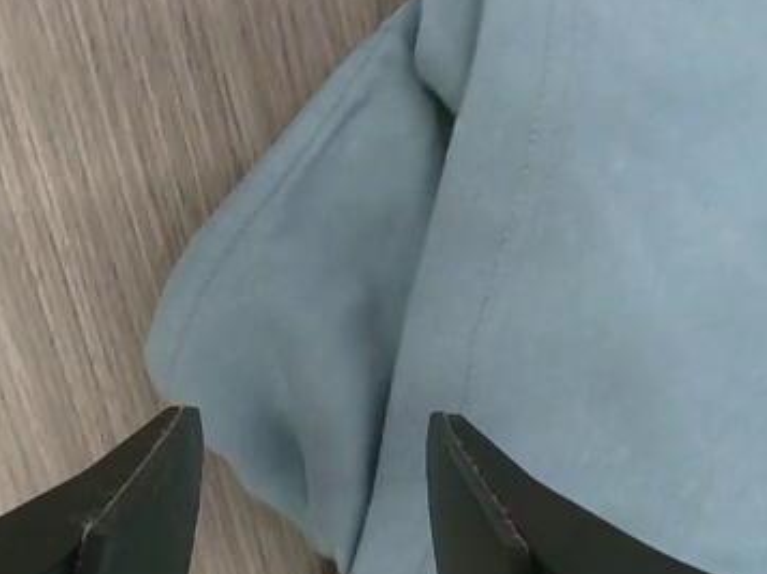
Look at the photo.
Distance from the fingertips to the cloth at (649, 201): 10.9 centimetres.
